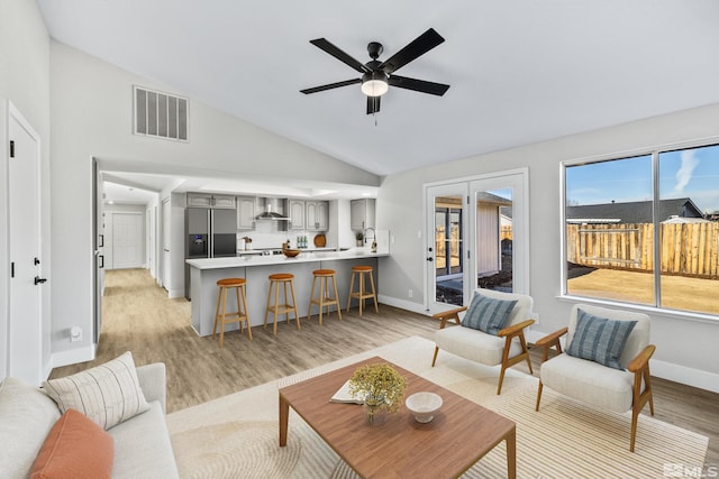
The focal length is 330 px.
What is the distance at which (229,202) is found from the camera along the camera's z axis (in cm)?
728

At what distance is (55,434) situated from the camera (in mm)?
1227

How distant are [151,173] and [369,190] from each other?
11.7 feet

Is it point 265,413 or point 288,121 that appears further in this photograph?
point 288,121

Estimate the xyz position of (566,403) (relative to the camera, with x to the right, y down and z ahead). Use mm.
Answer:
(1636, 1295, 2619)

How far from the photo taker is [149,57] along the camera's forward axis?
3475mm

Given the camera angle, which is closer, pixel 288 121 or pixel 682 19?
pixel 682 19

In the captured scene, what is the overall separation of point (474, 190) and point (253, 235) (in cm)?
541

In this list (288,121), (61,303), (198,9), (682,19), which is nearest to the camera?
(682,19)

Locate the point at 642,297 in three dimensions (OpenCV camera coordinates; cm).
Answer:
(281, 58, 330)

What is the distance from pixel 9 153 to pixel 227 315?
284 cm

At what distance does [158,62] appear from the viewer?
11.6 feet

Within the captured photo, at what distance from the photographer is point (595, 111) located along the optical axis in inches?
123

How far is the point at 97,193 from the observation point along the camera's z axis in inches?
154

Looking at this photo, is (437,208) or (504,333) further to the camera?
(437,208)

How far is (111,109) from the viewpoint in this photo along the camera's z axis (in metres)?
3.68

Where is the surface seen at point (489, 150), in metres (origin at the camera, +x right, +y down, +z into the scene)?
(1.69, -1.16, 4.32)

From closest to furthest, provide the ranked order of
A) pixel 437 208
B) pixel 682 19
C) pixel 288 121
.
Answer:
pixel 682 19 → pixel 288 121 → pixel 437 208

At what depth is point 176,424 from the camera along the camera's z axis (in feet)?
7.74

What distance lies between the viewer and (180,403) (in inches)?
105

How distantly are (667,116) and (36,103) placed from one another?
18.2 feet

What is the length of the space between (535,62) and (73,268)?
4842mm

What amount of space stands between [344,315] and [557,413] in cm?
336
